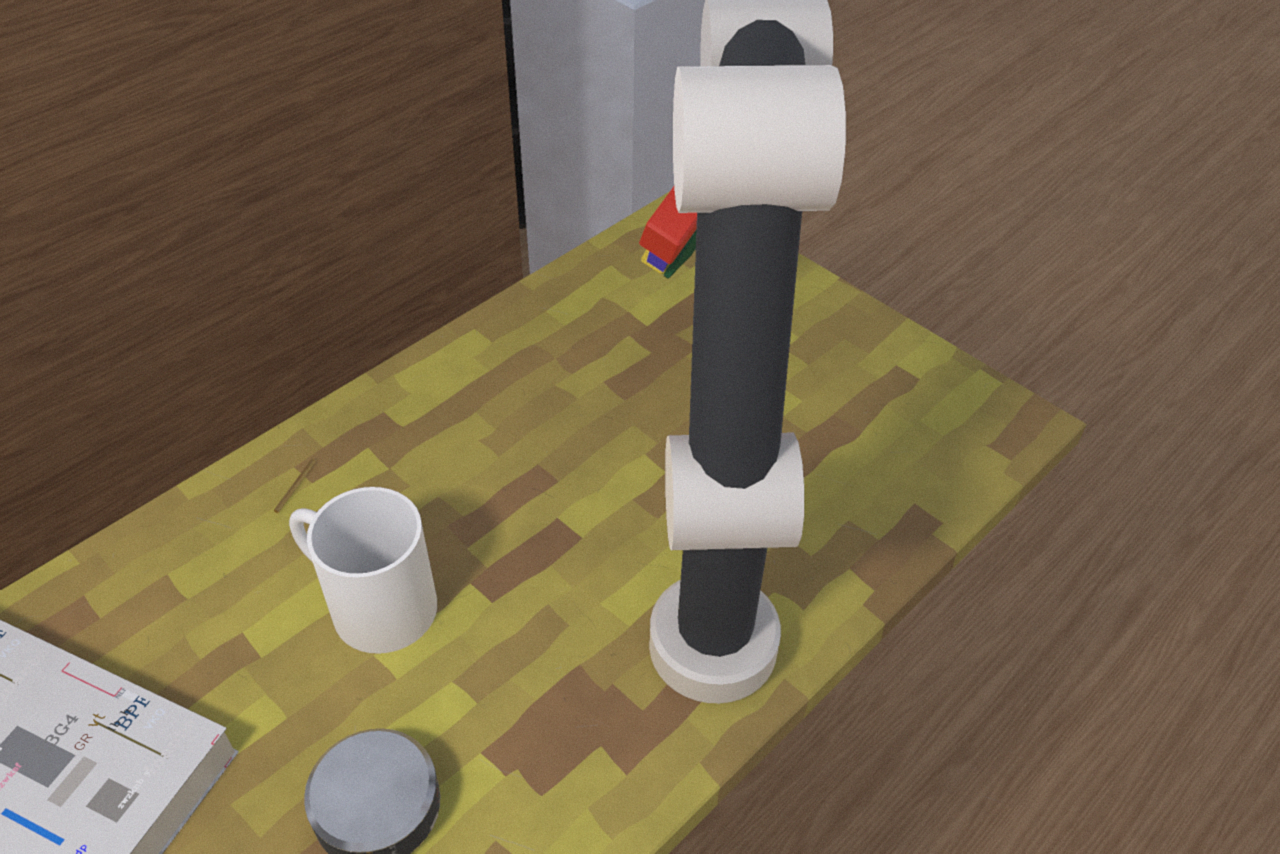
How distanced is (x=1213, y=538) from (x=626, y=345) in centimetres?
135.9

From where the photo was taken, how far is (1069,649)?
180.7 cm

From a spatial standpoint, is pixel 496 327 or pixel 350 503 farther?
pixel 496 327

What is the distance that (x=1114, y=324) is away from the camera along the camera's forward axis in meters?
2.33

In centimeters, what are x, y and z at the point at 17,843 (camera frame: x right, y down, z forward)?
(-39.1, 26.1, 71.6)

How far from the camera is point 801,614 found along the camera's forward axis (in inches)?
34.66

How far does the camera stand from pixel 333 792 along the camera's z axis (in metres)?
0.74

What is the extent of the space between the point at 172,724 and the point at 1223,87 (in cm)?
303.6

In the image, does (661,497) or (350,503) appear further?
(661,497)

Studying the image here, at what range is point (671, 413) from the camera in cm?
102.1

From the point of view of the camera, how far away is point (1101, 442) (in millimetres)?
2106

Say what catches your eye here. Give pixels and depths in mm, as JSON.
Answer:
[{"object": "can", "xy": [373, 794], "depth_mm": 741}]

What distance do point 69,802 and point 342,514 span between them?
25.4 centimetres

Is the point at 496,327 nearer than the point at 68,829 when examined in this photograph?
No

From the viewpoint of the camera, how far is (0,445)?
117.6 cm

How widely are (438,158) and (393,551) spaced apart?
0.67 m

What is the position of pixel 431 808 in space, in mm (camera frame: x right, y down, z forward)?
(-136, 249, 744)

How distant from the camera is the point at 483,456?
98.4 cm
